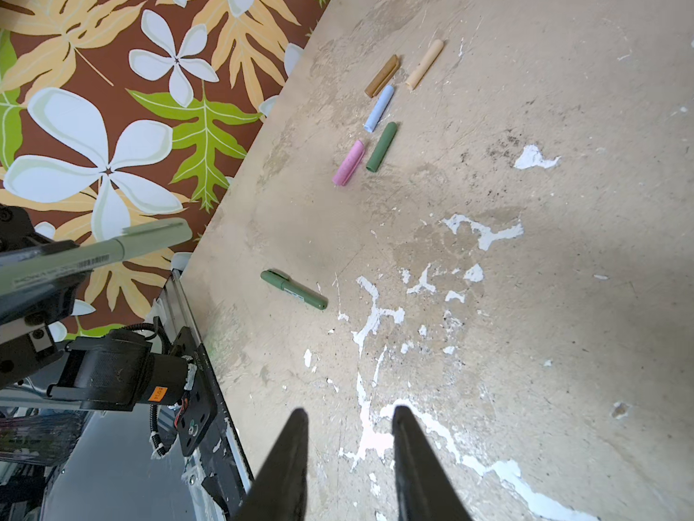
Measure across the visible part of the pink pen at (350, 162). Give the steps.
Real size ≈ 5.7 cm
Opposite edges: (337, 184), (363, 144)
Size in the image = √((363 − 337)² + (184 − 144)²) = 48 px
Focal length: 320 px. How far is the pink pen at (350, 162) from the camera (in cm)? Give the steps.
Distance = focal length × real size / size in the image = 320 × 5.7 / 48 = 38.0 cm
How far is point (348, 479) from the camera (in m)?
0.259
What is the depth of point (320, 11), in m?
0.715
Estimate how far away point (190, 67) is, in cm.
60.8
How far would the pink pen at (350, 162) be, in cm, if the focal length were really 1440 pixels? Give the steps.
Distance = focal length × real size / size in the image = 1440 × 5.7 / 48 = 171.0 cm
